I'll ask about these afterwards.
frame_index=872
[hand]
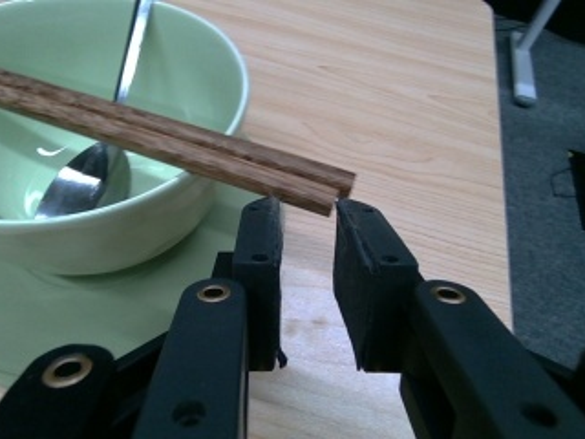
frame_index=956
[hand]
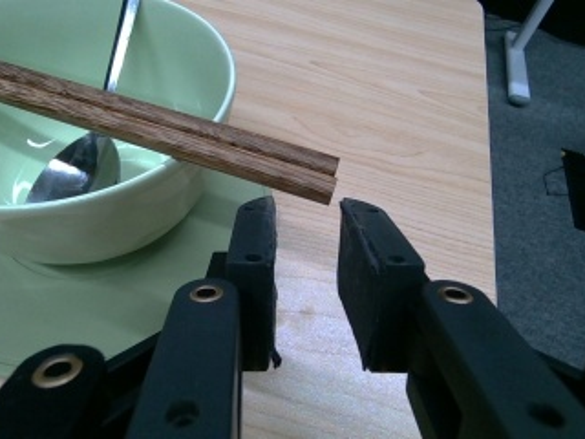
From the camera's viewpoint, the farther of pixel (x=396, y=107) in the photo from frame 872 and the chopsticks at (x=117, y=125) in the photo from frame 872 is pixel (x=396, y=107) in the photo from frame 872.
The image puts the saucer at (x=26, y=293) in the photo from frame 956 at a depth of 14.8 cm.
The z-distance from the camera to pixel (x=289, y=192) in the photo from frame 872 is 9.5 cm.
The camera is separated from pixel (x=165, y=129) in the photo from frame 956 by 9.6 cm.
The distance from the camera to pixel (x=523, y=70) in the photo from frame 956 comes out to 146.0 cm.
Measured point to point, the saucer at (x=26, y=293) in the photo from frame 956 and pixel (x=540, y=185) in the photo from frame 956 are 132.4 cm apart.
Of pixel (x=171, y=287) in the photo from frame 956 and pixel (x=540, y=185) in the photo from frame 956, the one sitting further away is pixel (x=540, y=185) in the photo from frame 956.
